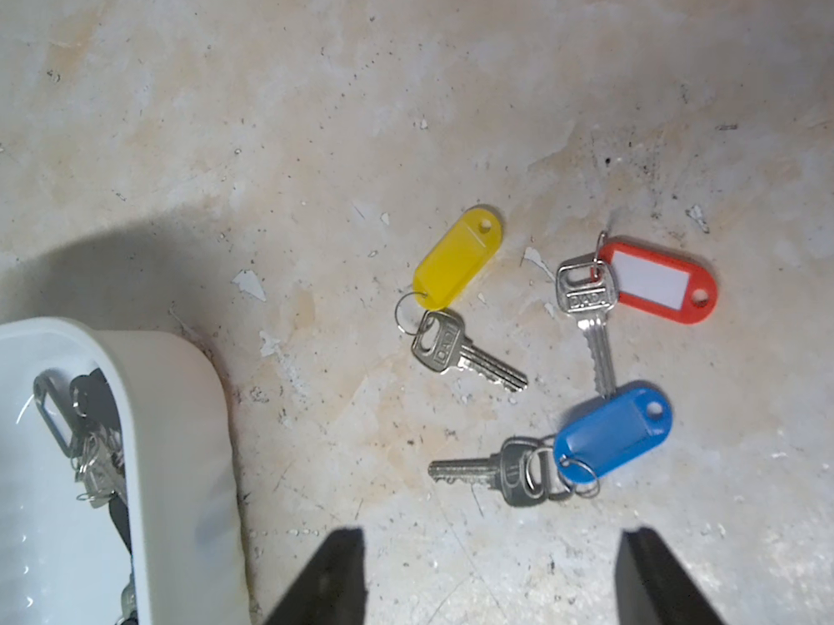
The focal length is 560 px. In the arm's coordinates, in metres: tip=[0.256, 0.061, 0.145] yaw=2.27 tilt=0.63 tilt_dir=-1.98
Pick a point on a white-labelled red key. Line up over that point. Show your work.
White-labelled red key: pixel (657, 282)
Where the gripper would land: (575, 413)
Offset right in the image ≈ 0.032 m
Offset up in the image ≈ 0.049 m
Image right, in the arm's axes = (cos(yaw), sin(yaw)) = (cos(2.27), sin(2.27)) = (-0.644, 0.765)
Image up, in the arm's axes = (-sin(yaw), cos(yaw)) = (-0.765, -0.644)
Move = offset right × image right + offset up × image up = 0.032 × (-0.644, 0.765) + 0.049 × (-0.765, -0.644) = (-0.058, -0.007) m
Target = tip + move = (0.256, 0.061) + (-0.058, -0.007) = (0.198, 0.054) m
Length of the move = √((-0.058)² + (-0.007)²) = 0.058 m
Lined up to begin with (within 0.02 m)? 0.058 ≥ 0.02, so no
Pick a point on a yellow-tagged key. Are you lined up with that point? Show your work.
Yellow-tagged key: pixel (456, 255)
Where the gripper would land: (575, 413)
Offset right in the image ≈ -0.049 m
Offset up in the image ≈ 0.060 m
Image right, in the arm's axes = (cos(yaw), sin(yaw)) = (cos(2.27), sin(2.27)) = (-0.644, 0.765)
Image up, in the arm's axes = (-sin(yaw), cos(yaw)) = (-0.765, -0.644)
Move = offset right × image right + offset up × image up = -0.049 × (-0.644, 0.765) + 0.060 × (-0.765, -0.644) = (-0.014, -0.076) m
Target = tip + move = (0.256, 0.061) + (-0.014, -0.076) = (0.242, -0.015) m
Length of the move = √((-0.014)² + (-0.076)²) = 0.077 m
Lined up (within 0.02 m)? 0.077 ≥ 0.02, so no
